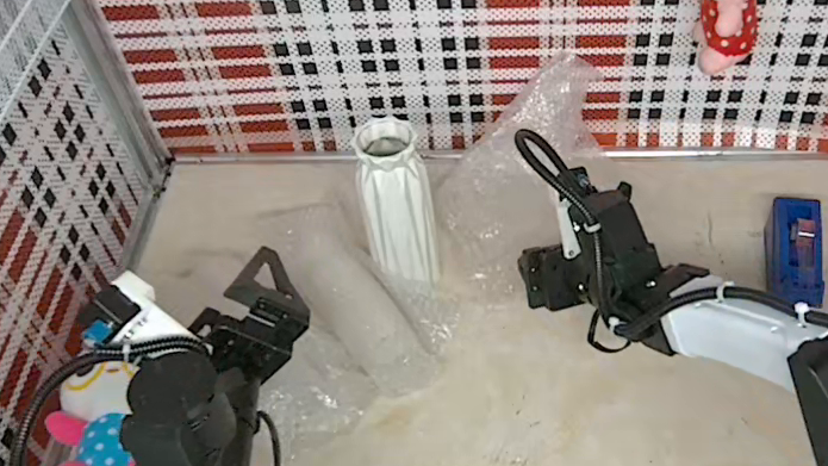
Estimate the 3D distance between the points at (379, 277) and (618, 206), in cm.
35.6
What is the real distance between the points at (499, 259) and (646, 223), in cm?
21.3
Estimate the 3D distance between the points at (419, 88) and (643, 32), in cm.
31.5
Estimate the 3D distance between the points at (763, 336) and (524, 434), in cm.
39.7
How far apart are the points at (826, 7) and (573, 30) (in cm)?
32.1
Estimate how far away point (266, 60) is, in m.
1.156
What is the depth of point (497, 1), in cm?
109.6
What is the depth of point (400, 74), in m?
1.181
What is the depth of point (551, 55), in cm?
116.9
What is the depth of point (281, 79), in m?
1.180
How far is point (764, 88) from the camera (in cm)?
122.5
